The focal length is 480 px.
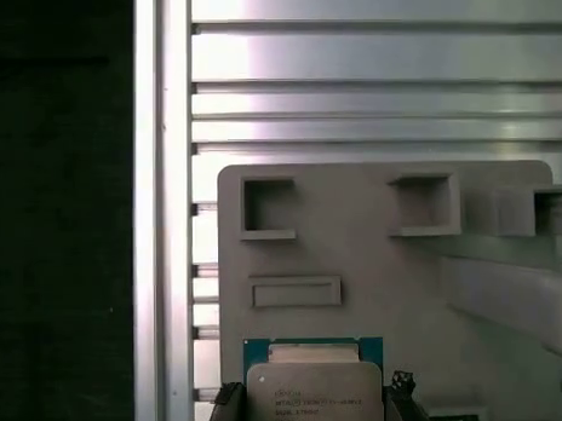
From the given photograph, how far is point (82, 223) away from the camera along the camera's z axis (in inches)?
45.11

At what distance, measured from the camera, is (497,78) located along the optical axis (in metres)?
0.318

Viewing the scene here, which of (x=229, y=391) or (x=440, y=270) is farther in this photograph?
(x=440, y=270)

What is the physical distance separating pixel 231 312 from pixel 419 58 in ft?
0.678

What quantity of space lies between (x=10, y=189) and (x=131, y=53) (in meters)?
0.437

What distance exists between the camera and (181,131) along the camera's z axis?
0.314m

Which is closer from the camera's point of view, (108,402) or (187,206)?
(187,206)

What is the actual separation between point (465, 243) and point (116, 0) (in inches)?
44.53

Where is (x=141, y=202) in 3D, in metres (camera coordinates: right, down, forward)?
(-0.090, -0.005, 0.310)

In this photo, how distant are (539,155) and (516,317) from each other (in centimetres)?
15.8

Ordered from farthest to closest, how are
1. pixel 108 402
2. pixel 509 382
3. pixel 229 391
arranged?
1. pixel 108 402
2. pixel 509 382
3. pixel 229 391

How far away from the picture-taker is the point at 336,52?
31.7 centimetres

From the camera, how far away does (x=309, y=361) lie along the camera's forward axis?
0.151m

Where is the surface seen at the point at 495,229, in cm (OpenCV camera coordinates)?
(13.7, 1.2, 30.5)

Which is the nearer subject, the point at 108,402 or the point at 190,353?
the point at 190,353

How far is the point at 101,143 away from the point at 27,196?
0.218 metres

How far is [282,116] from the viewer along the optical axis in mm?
317

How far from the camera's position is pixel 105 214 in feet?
3.765

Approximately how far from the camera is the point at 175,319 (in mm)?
309

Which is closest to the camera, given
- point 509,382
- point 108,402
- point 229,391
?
point 229,391

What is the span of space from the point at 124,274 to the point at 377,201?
3.125 feet

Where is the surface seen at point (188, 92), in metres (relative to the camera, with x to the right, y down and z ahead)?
(-0.061, -0.077, 0.315)

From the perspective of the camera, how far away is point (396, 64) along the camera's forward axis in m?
0.318
